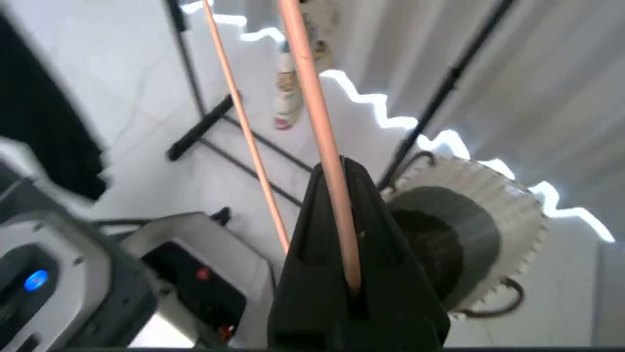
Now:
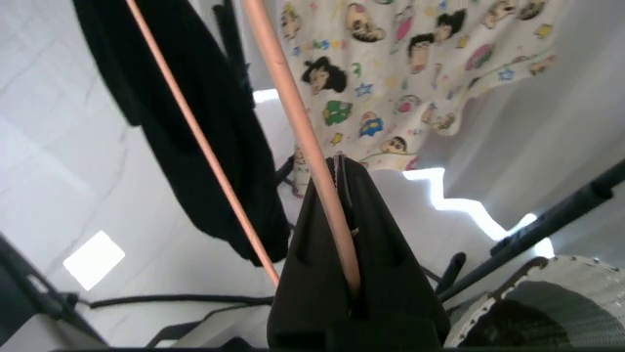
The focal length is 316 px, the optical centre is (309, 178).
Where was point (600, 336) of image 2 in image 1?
[477, 231]
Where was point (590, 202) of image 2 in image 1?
[449, 86]
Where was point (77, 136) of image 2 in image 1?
out of view
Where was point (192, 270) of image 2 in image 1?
[129, 198]
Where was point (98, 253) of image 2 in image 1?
hidden
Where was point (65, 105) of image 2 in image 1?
out of view
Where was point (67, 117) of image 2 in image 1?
out of view
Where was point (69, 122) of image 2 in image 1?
out of view
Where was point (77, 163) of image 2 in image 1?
out of view
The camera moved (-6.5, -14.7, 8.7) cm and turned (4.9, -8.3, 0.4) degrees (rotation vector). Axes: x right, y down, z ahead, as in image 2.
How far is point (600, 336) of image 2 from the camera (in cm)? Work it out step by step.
Match in image 1: (477, 231)
Lens distortion: too large to triangulate
Depth by eye ≈ 72.7 cm
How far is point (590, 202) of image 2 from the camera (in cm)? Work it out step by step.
Match in image 1: (449, 86)
Lens distortion: too large to triangulate
Depth by eye ≈ 41.9 cm
